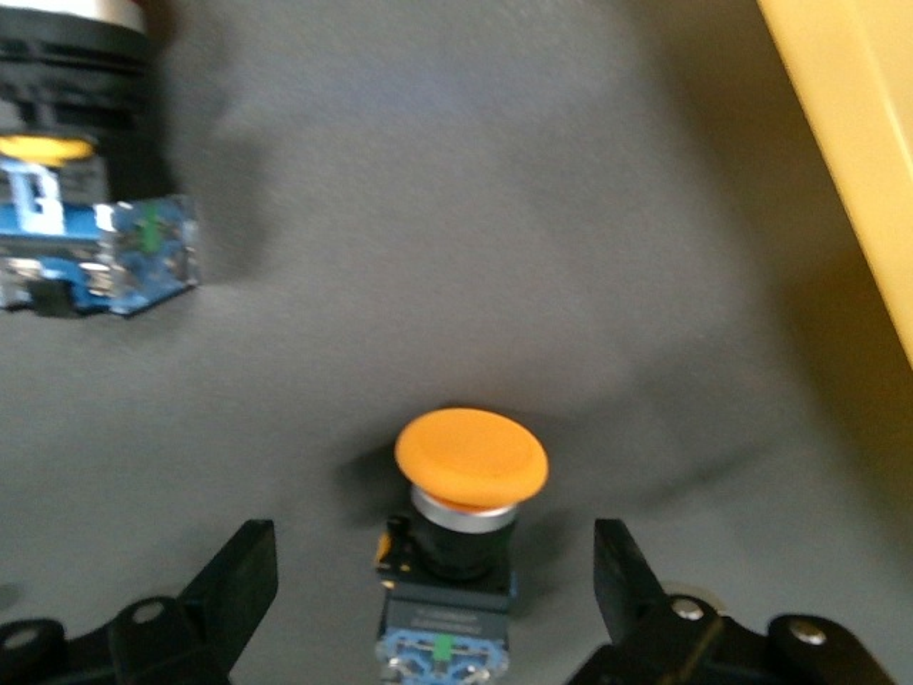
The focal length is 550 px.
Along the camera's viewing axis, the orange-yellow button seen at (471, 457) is 14.0 centimeters out.
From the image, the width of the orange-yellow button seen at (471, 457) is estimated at 3.8 centimeters.
